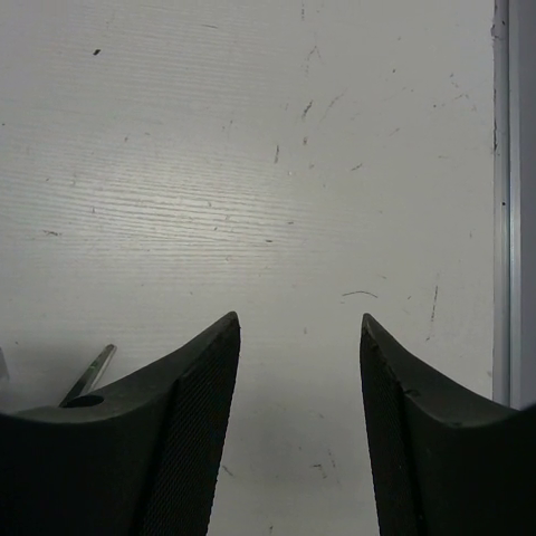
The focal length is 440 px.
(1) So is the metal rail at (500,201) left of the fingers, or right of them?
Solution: Right.
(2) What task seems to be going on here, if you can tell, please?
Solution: Unclear; gripper open over a surface
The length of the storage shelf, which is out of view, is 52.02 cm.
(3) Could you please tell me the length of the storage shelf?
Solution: The storage shelf is 52.02 cm long.
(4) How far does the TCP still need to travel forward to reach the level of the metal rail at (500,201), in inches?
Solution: 8.2 inches.
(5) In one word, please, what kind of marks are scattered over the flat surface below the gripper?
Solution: Scratches
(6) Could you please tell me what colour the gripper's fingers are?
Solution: Black
